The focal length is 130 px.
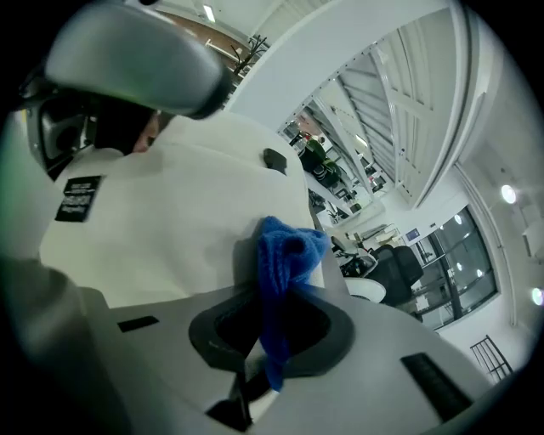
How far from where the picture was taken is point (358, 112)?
3.276 ft

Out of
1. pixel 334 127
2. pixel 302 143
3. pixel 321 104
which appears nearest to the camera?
pixel 321 104

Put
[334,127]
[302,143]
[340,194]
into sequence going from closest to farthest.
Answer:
[334,127] < [302,143] < [340,194]

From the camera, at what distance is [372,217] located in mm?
4223

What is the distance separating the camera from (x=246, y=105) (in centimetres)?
38.1

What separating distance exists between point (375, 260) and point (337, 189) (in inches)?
35.86

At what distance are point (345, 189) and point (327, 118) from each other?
1.052 meters

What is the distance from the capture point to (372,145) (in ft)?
4.470

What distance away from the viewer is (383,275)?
0.795 metres

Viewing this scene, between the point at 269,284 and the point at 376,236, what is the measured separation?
527.0cm

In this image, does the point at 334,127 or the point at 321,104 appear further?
the point at 334,127

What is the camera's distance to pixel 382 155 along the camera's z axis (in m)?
1.307

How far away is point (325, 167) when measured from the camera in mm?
1169

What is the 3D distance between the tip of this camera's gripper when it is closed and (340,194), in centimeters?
168.9

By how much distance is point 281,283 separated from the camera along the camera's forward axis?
8.2cm

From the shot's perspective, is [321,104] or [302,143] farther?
[302,143]

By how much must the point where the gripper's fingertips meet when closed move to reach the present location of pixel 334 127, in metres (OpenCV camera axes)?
(0.349, -0.585, 0.508)

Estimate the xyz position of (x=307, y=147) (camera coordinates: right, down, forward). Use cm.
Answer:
(24.9, -56.0, 92.1)

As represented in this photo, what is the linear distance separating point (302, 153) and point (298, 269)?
105.4 centimetres

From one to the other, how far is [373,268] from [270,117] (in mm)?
1181

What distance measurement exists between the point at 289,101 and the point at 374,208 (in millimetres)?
5095

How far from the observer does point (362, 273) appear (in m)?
0.862

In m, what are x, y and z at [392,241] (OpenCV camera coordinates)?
(3.962, 0.810, 3.418)

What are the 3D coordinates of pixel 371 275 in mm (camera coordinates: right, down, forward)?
(782, 471, 844)
